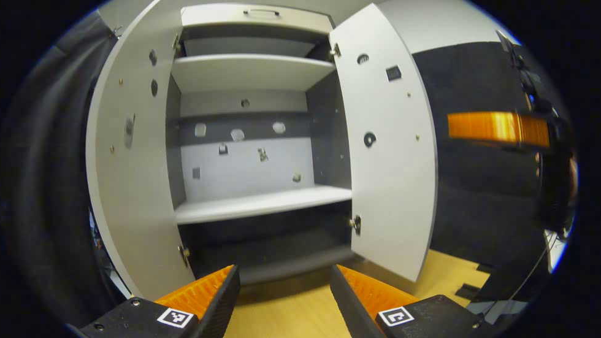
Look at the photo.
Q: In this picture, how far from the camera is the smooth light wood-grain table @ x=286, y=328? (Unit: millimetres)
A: 328
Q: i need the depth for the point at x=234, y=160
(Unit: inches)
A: 25.5
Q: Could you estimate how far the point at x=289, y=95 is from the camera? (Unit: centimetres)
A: 74.1
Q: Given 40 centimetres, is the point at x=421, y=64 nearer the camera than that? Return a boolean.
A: False
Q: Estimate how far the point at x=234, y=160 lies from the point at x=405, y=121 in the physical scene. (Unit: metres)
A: 0.537
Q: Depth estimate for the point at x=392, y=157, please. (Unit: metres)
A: 0.388
